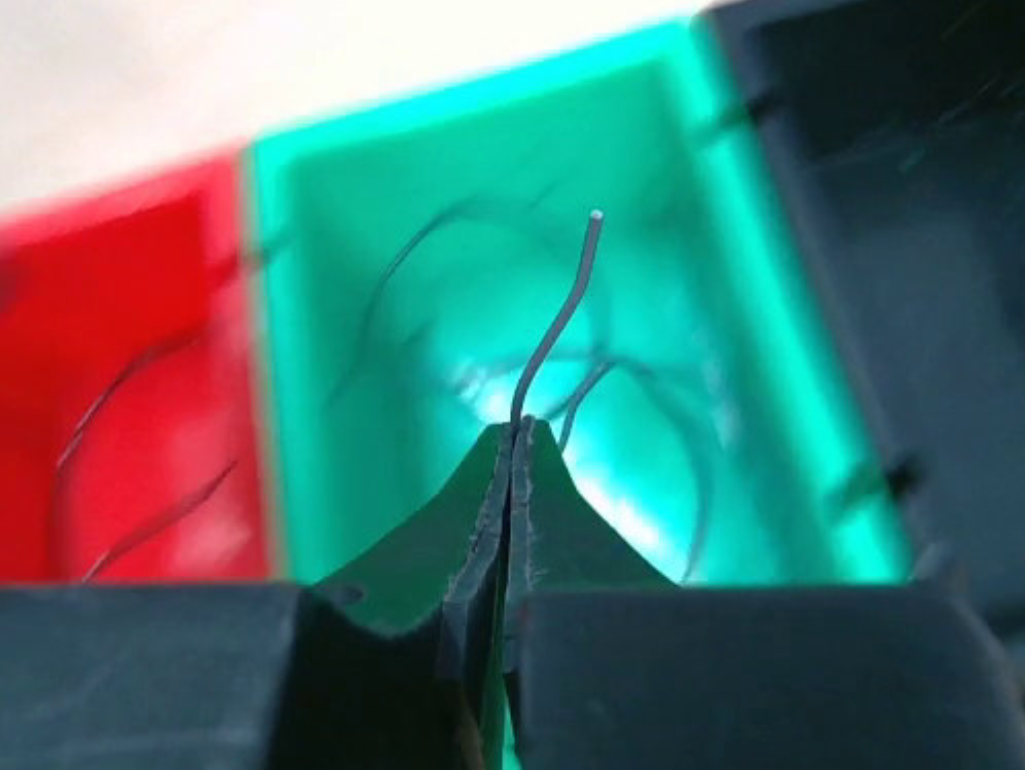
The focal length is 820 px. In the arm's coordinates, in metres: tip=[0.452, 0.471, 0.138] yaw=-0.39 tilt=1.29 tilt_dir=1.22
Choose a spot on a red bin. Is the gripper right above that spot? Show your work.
Red bin: pixel (9, 392)
Spot straight below the gripper: (578, 535)
Offset right in the picture ≈ -0.183 m
Offset up in the picture ≈ 0.047 m
Picture right, in the arm's axes = (cos(yaw), sin(yaw)) = (cos(-0.39), sin(-0.39)) = (0.925, -0.380)
Picture up, in the arm's axes = (-sin(yaw), cos(yaw)) = (0.380, 0.925)
Move = offset right × picture right + offset up × picture up = -0.183 × (0.925, -0.380) + 0.047 × (0.380, 0.925) = (-0.151, 0.113) m
Goal = tip + move = (0.452, 0.471) + (-0.151, 0.113) = (0.301, 0.584) m
Distance to move = √((-0.151)² + 0.113²) = 0.189 m
Lined up (within 0.02 m)? 0.189 ≥ 0.02, so no
